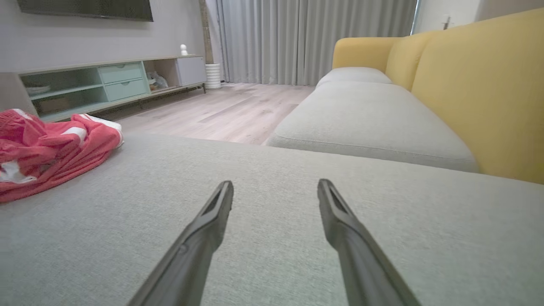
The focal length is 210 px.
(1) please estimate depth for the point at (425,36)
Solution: 4.2 ft.
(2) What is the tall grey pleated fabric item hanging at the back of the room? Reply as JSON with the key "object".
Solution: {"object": "curtain"}
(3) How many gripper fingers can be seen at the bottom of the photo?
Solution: There are two gripper fingers.
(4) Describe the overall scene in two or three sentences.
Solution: This is a living room seen from just above a grey upholstered surface, with a sofa that has a yellow backrest on the right. A red and white piece of fabric lies crumpled on the left, and beyond it a low cabinet stands against the wall under a dark screen. Grey curtains hang at the far end of the room above a light wood floor.
